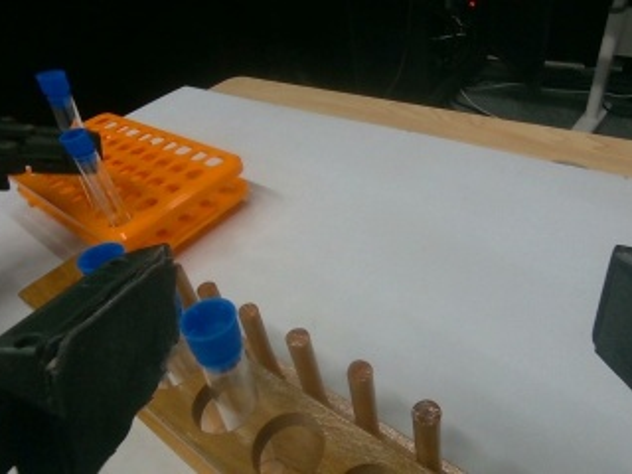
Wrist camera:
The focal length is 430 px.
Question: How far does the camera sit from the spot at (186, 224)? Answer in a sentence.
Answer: It's 0.350 meters away.

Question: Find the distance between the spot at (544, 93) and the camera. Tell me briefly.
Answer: Maybe 1.774 meters.

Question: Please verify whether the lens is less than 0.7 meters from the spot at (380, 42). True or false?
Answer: false

